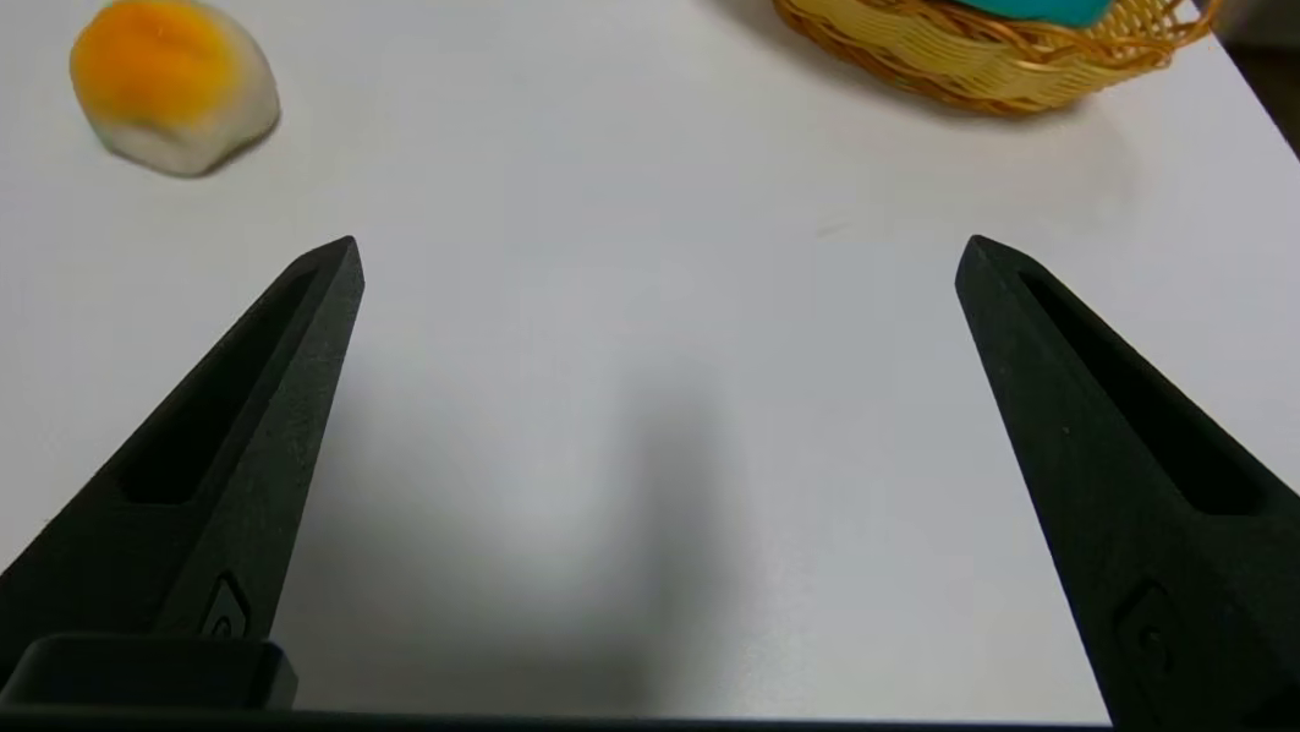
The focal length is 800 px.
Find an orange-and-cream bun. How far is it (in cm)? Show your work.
Pixel: (171, 75)
Edge pixels: (94, 129), (245, 31)
Apparent size = √((245 - 94)² + (129 - 31)²) = 180 px
Real size ≈ 5.8 cm
Distance from the camera = focal length × real size / apparent size = 800 × 5.8 / 180 = 25.8 cm
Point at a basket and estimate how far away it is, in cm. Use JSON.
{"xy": [998, 66], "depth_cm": 29.1}
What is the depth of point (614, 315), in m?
0.257
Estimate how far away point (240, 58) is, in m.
0.255
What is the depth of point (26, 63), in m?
0.294
